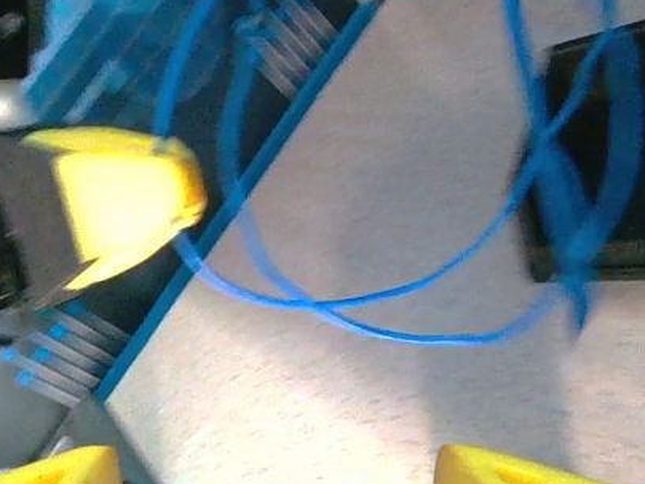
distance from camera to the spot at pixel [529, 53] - 637 millimetres
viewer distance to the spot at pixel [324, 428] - 534 millimetres
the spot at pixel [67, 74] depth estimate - 735 millimetres
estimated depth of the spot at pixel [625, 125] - 507 millimetres
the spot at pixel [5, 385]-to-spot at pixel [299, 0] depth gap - 126 millimetres
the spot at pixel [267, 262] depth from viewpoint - 729 millimetres
